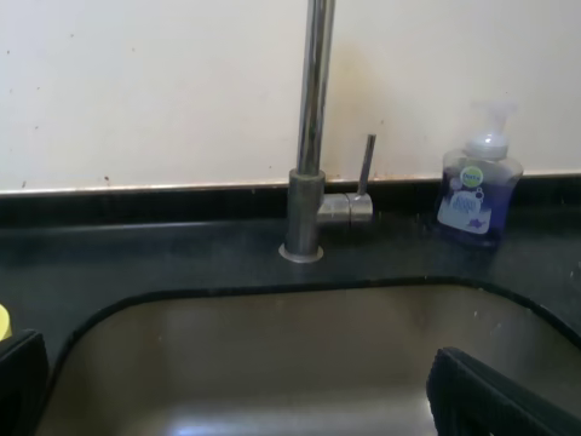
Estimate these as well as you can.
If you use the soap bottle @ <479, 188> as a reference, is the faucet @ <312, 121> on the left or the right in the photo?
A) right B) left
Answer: B
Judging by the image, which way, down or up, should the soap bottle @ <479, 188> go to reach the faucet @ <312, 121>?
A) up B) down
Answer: A
